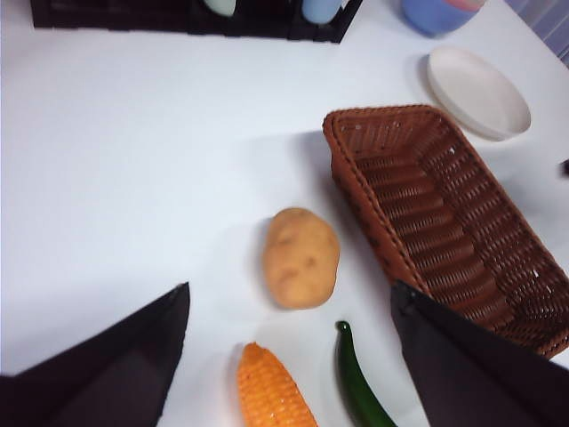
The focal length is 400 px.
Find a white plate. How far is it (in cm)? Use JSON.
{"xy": [477, 92], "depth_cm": 69.2}
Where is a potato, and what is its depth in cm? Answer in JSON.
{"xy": [301, 259], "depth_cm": 31.6}
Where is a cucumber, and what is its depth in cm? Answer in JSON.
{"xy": [359, 388], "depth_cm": 31.6}
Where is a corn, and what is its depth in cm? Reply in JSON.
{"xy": [270, 397], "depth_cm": 27.0}
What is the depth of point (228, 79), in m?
0.49
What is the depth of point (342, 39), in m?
0.64
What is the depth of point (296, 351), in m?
0.34
